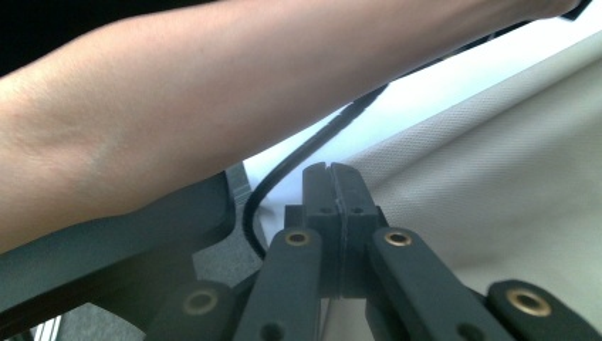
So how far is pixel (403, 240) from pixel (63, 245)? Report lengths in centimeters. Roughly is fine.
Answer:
26 centimeters
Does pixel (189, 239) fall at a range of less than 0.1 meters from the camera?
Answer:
no
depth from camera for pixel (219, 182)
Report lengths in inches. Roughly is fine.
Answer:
10 inches
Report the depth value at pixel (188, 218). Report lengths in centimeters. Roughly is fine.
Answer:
23 centimeters
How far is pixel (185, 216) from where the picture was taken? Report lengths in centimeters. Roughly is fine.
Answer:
23 centimeters
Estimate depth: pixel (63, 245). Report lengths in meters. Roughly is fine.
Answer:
0.23 meters
